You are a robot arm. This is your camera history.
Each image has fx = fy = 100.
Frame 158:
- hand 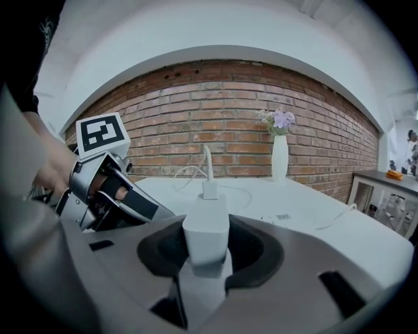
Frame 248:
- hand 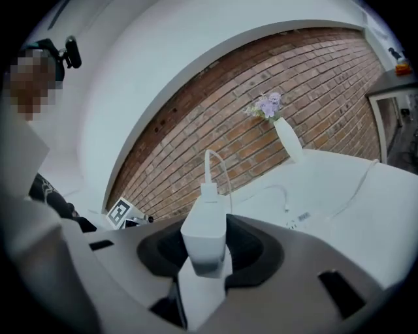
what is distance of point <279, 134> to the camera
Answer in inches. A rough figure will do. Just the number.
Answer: 15
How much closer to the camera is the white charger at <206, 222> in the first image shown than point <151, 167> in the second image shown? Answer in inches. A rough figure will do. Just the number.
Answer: 26
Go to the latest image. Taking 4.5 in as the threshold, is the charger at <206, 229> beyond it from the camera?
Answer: no
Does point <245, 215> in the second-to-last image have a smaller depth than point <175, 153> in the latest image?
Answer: yes
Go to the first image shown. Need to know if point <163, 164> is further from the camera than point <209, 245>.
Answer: yes
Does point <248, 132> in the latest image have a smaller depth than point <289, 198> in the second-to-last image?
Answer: no
